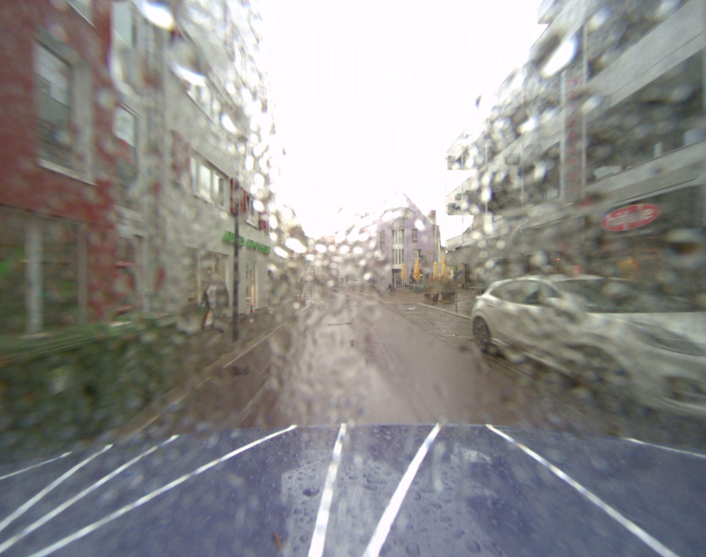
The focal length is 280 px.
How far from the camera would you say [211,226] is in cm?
865

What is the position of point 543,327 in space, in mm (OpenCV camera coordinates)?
(2653, 691, 4007)

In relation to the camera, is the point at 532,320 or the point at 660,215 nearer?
the point at 532,320

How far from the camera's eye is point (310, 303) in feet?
67.9

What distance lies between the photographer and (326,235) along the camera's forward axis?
75.6m

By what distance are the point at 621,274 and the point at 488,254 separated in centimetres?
525

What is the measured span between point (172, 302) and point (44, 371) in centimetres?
500

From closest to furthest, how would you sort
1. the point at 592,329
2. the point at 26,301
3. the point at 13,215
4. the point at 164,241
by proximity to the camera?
1. the point at 592,329
2. the point at 13,215
3. the point at 26,301
4. the point at 164,241

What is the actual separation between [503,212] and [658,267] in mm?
9698

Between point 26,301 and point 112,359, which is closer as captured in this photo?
point 112,359

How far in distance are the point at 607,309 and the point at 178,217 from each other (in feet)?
29.6

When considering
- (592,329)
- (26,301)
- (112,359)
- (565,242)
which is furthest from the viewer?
(565,242)

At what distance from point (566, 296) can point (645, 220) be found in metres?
5.49

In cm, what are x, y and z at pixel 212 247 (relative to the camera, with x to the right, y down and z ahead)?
(-441, -97, 871)

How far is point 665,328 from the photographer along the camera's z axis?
3.12 m

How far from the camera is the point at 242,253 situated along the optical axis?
35.8ft

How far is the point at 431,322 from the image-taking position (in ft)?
33.7

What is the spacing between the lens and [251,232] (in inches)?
464

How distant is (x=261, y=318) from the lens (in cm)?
1252

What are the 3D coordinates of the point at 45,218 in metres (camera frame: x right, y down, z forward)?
(-4.48, -0.87, 3.98)

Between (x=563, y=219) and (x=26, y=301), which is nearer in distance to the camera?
(x=26, y=301)

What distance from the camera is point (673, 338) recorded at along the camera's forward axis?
9.38 feet

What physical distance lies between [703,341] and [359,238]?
58.6 meters
